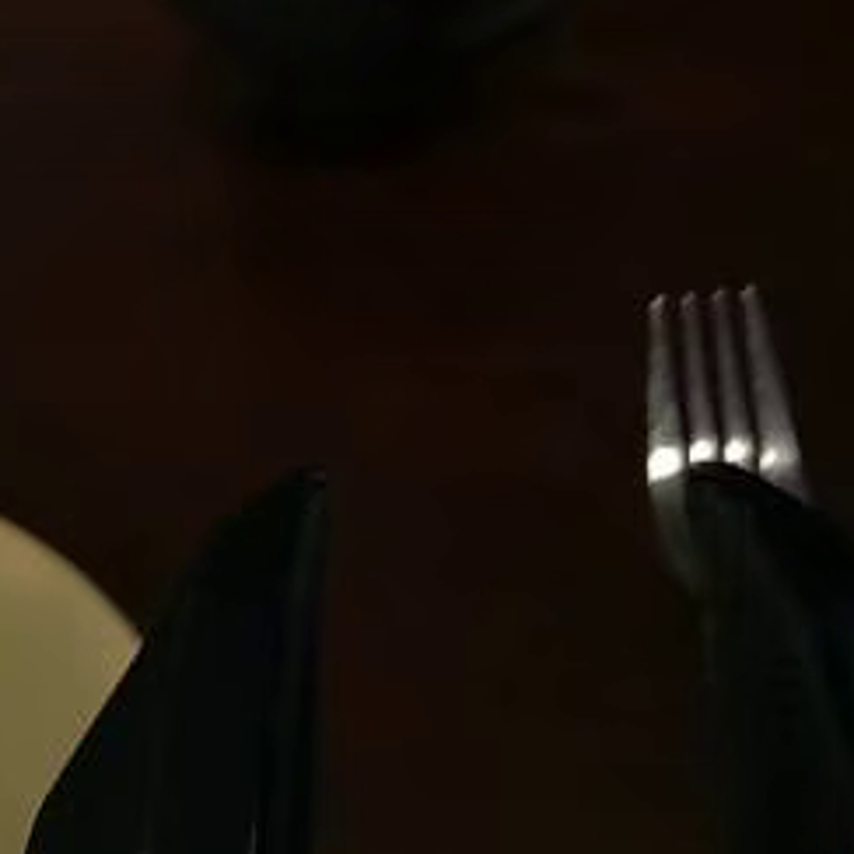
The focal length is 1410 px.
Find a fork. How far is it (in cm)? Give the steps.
Position in the image: (715, 372)
Edges: (649, 447), (791, 423)
Size in pixels = sqrt((791 - 649)^2 + (447 - 423)^2) = 144 px
True size: about 2.2 cm
Depth = focal length * true size / size in pixels = 1410 * 2.2 / 144 = 21.5 cm
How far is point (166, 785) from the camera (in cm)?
7.2
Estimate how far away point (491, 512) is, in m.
0.220
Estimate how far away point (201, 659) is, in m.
0.080
